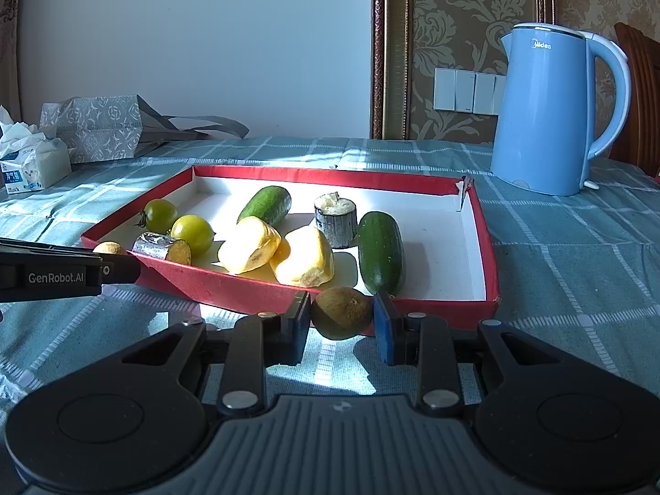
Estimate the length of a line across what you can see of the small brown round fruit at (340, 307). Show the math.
Actual size ≈ 2.2 cm
Edges: (339, 287), (344, 339)
Size in the image = √((344 − 339)² + (339 − 287)²) = 52 px
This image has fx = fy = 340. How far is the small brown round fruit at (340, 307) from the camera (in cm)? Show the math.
Depth = focal length × actual size ÷ size in the image = 340 × 2.2 ÷ 52 = 14.4 cm
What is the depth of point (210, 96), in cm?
75.8
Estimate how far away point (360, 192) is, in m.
0.351
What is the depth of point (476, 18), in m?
0.587
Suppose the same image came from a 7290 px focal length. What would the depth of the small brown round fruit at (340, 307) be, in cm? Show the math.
Depth = focal length × actual size ÷ size in the image = 7290 × 2.2 ÷ 52 = 308.4 cm
